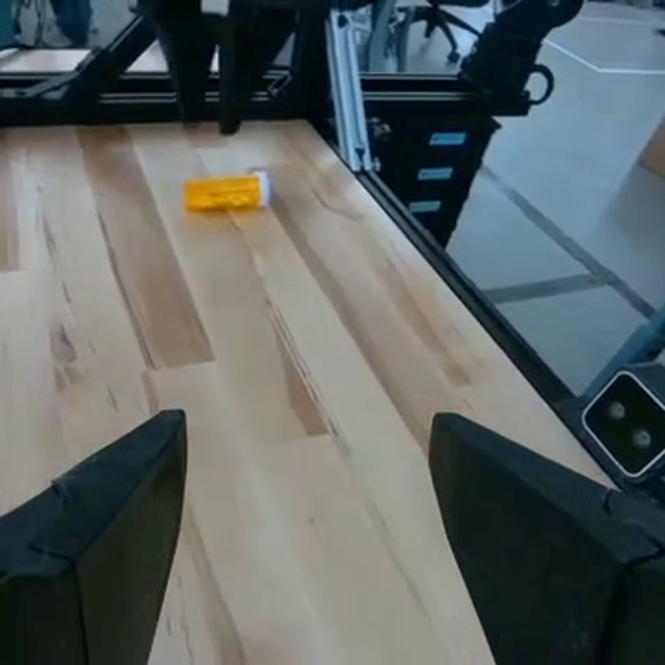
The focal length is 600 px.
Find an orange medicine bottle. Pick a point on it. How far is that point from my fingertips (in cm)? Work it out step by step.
Where the fingertips would meet: pixel (321, 442), depth ~ 11.0 cm
Orange medicine bottle: pixel (235, 193), depth ~ 45.2 cm
Ahead = object depth - fingertip depth = 45.2 - 11.0 = 34.2 cm
Right of the fingertips ~ -3.3 cm
Down from the fingertips ~ -12.8 cm
Distance = sqrt(ahead**2 + right**2 + down**2) = sqrt(34.2**2 + (-3.3)**2 + (-12.8)**2) = 36.7 cm
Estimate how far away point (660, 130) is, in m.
2.552
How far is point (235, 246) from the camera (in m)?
0.426
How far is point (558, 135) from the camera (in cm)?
283.7
